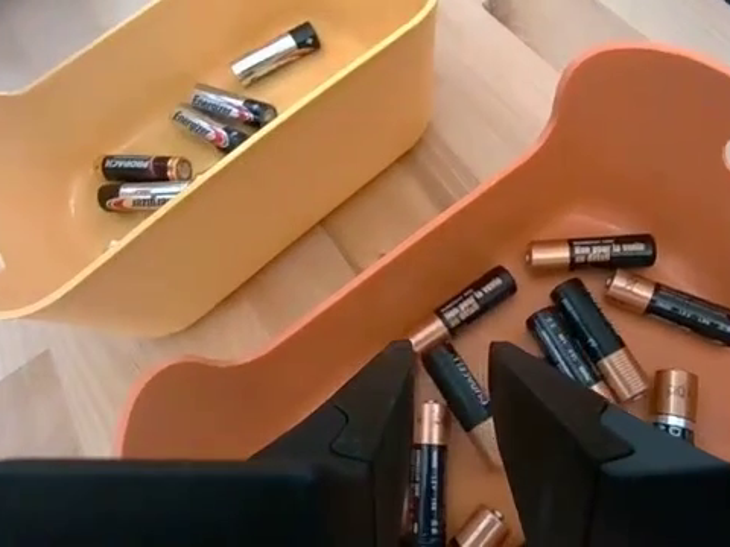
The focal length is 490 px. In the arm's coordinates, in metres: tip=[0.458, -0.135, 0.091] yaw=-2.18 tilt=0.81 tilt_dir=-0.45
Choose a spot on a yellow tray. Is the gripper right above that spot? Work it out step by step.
Yellow tray: pixel (15, 145)
Going straight down, the gripper lands at: (476, 420)
Error right in the image ≈ -0.202 m
Error up in the image ≈ 0.123 m
Image right, in the arm's axes = (cos(yaw), sin(yaw)) = (cos(-2.18), sin(-2.18)) = (-0.572, -0.820)
Image up, in the arm's axes = (-sin(yaw), cos(yaw)) = (0.820, -0.572)
Move = error right × image right + error up × image up = -0.202 × (-0.572, -0.820) + 0.123 × (0.820, -0.572) = (0.216, 0.095) m
Target = tip + move = (0.458, -0.135) + (0.216, 0.095) = (0.674, -0.040) m
Length of the move = √(0.216² + 0.095²) = 0.236 m
Lined up (within 0.02 m)? 0.236 ≥ 0.02, so no
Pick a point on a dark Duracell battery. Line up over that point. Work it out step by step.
Dark Duracell battery: pixel (637, 294)
Going straight down, the gripper lands at: (476, 420)
Error right in the image ≈ 0.063 m
Error up in the image ≈ 0.043 m
Image right, in the arm's axes = (cos(yaw), sin(yaw)) = (cos(-2.18), sin(-2.18)) = (-0.572, -0.820)
Image up, in the arm's axes = (-sin(yaw), cos(yaw)) = (0.820, -0.572)
Move = error right × image right + error up × image up = 0.063 × (-0.572, -0.820) + 0.043 × (0.820, -0.572) = (-0.001, -0.076) m
Target = tip + move = (0.458, -0.135) + (-0.001, -0.076) = (0.457, -0.211) m
Length of the move = √((-0.001)² + (-0.076)²) = 0.076 m
Lined up before the move (within 0.02 m)? 0.076 ≥ 0.02, so no
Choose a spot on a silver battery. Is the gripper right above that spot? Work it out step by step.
Silver battery: pixel (298, 43)
Going straight down, the gripper lands at: (476, 420)
Error right in the image ≈ -0.081 m
Error up in the image ≈ 0.192 m
Image right, in the arm's axes = (cos(yaw), sin(yaw)) = (cos(-2.18), sin(-2.18)) = (-0.572, -0.820)
Image up, in the arm's axes = (-sin(yaw), cos(yaw)) = (0.820, -0.572)
Move = error right × image right + error up × image up = -0.081 × (-0.572, -0.820) + 0.192 × (0.820, -0.572) = (0.204, -0.043) m
Target = tip + move = (0.458, -0.135) + (0.204, -0.043) = (0.662, -0.178) m
Length of the move = √(0.204² + (-0.043)²) = 0.208 m
Lined up (within 0.02 m)? 0.208 ≥ 0.02, so no
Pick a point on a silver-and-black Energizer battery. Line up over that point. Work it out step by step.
Silver-and-black Energizer battery: pixel (212, 129)
Going straight down, the gripper lands at: (476, 420)
Error right in the image ≈ -0.121 m
Error up in the image ≈ 0.141 m
Image right, in the arm's axes = (cos(yaw), sin(yaw)) = (cos(-2.18), sin(-2.18)) = (-0.572, -0.820)
Image up, in the arm's axes = (-sin(yaw), cos(yaw)) = (0.820, -0.572)
Move = error right × image right + error up × image up = -0.121 × (-0.572, -0.820) + 0.141 × (0.820, -0.572) = (0.185, 0.019) m
Target = tip + move = (0.458, -0.135) + (0.185, 0.019) = (0.643, -0.116) m
Length of the move = √(0.185² + 0.019²) = 0.186 m
Lined up before the move (within 0.02 m)? 0.186 ≥ 0.02, so no
